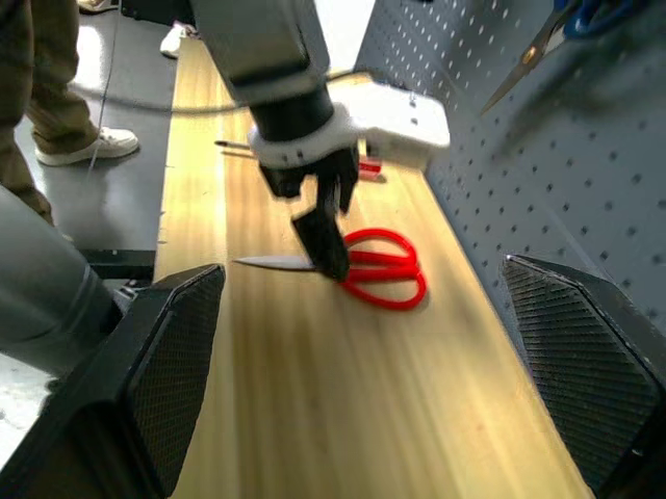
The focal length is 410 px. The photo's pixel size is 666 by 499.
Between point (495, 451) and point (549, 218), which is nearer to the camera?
point (495, 451)

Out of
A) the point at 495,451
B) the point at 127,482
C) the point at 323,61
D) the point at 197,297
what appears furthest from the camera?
the point at 495,451

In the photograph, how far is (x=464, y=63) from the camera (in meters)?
0.438

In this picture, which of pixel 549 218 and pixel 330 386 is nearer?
pixel 330 386

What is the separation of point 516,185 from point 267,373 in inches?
10.65

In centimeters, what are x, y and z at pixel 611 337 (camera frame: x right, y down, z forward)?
(4.6, 1.4, 6.5)

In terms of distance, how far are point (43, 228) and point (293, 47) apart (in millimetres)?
249

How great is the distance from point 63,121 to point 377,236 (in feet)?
3.176

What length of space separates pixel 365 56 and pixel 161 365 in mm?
736

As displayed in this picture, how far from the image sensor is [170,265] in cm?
30.1

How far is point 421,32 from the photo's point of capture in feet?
1.720

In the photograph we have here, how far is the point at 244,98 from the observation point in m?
0.221

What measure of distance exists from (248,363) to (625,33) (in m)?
0.335

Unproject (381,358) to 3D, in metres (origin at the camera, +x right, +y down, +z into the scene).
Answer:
(0.040, 0.081, 0.302)

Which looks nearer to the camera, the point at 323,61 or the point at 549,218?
the point at 323,61

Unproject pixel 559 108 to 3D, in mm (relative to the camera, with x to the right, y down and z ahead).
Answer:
(183, -111, 317)

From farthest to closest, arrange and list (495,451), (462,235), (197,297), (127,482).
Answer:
(462,235) → (495,451) → (197,297) → (127,482)

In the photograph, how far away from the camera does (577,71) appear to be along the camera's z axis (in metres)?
0.302

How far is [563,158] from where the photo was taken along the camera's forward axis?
1.029 ft

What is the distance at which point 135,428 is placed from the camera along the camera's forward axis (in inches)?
2.31

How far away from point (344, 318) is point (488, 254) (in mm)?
176

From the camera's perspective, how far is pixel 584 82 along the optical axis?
0.297m

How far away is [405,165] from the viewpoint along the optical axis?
261mm
